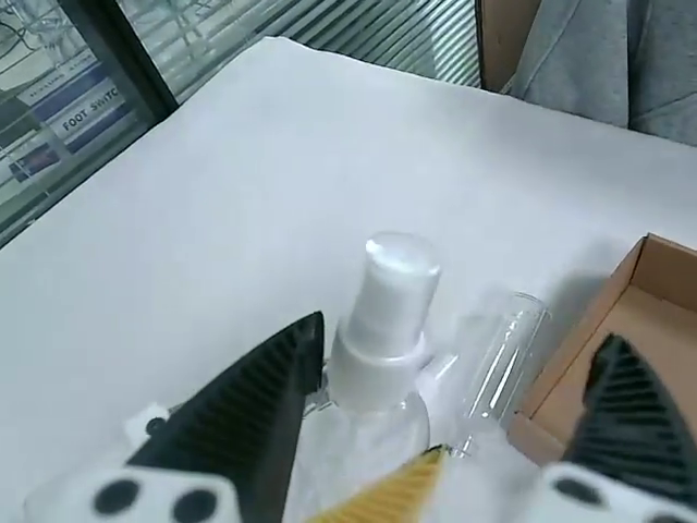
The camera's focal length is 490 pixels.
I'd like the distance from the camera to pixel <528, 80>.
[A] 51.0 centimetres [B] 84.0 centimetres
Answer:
A
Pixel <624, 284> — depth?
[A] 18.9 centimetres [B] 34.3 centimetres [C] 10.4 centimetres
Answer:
B
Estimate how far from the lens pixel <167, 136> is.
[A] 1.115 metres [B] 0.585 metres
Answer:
B
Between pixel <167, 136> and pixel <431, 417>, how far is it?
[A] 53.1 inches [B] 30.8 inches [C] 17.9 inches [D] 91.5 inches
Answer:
C
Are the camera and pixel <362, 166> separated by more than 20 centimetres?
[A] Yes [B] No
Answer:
A
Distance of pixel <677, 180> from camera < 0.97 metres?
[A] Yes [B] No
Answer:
A
